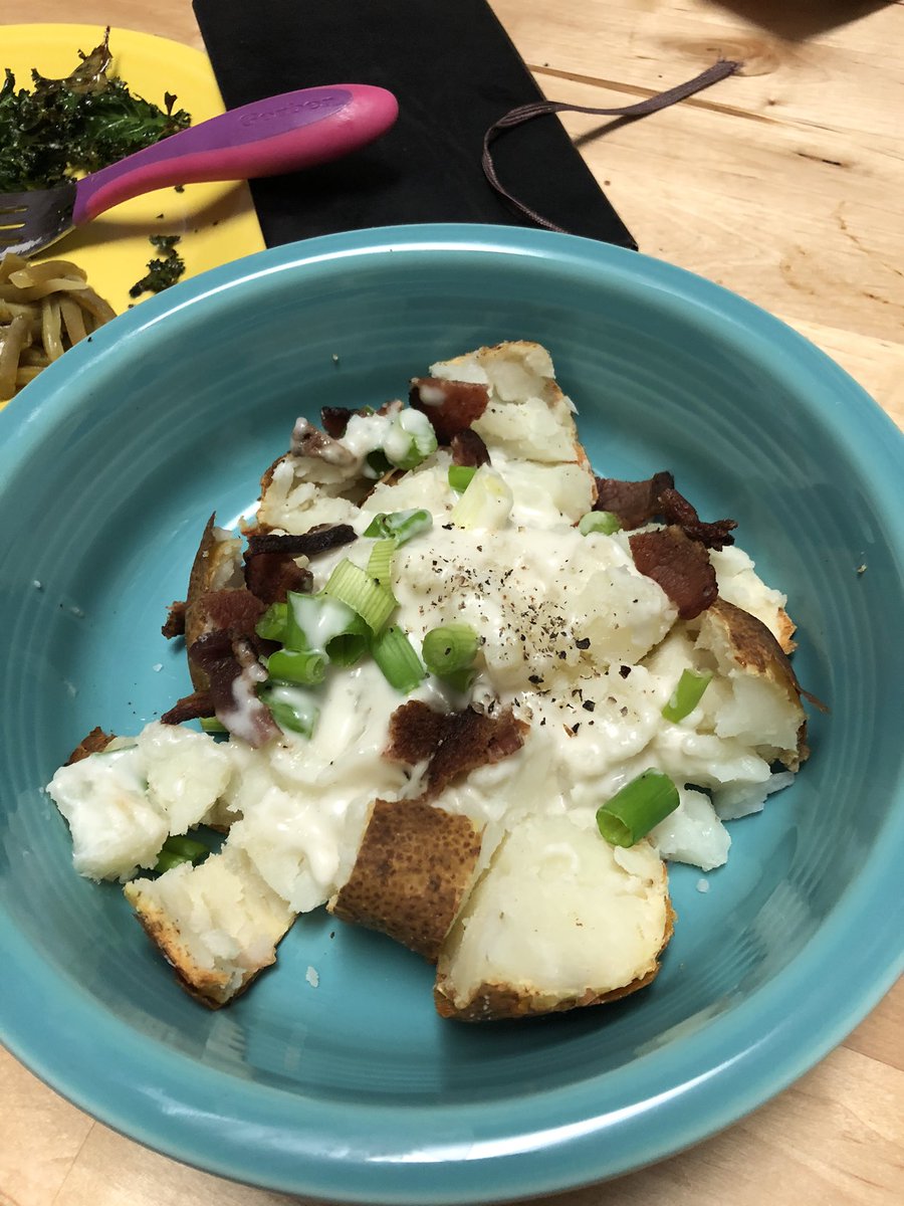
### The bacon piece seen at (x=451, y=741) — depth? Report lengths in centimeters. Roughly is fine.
Close to 21 centimeters.

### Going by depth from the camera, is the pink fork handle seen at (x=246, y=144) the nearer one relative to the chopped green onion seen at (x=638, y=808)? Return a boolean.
false

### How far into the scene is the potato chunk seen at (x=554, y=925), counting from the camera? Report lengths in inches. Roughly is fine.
That's 8 inches.

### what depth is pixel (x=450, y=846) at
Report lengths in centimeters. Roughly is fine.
19 centimeters from the camera.

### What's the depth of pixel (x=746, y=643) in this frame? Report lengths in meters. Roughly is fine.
It's roughly 0.21 meters from the lens.

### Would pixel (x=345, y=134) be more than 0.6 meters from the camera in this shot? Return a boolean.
false

